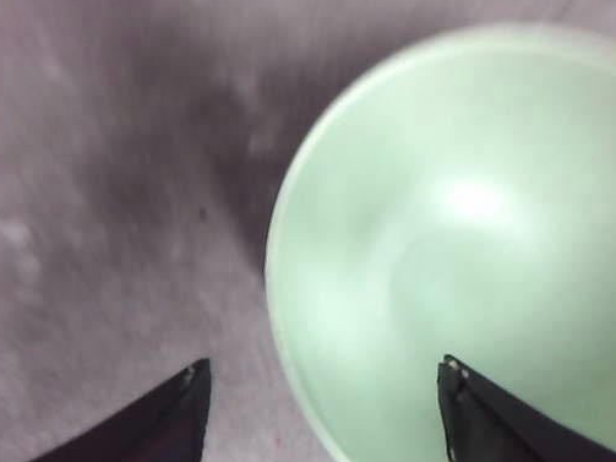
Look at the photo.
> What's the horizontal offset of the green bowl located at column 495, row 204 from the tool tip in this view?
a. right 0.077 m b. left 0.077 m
a.
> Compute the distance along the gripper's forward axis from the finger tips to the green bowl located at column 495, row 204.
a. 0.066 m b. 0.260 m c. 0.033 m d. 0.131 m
d.
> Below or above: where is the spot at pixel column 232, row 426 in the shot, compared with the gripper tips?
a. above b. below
b.
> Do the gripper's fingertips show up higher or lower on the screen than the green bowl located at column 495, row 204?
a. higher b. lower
b.
